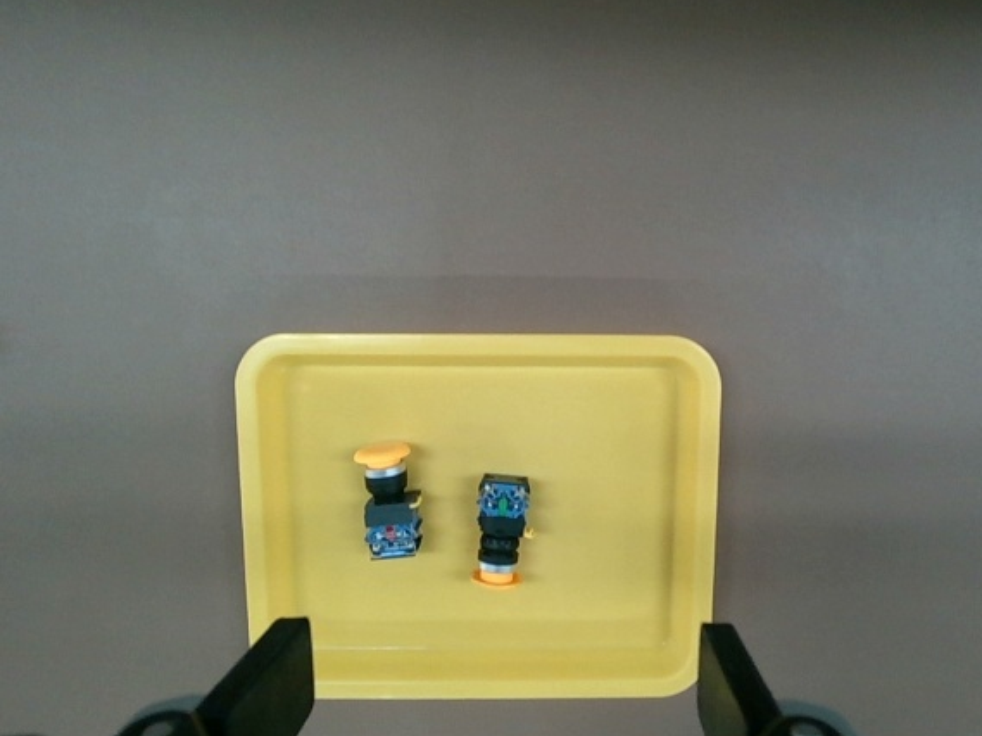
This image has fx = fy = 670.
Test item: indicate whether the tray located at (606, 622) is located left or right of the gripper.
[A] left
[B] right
B
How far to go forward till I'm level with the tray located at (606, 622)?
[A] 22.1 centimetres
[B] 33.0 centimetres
B
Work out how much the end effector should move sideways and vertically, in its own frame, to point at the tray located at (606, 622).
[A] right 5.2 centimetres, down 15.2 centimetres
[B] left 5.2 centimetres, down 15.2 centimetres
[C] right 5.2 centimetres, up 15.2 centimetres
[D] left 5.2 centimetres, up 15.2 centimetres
A
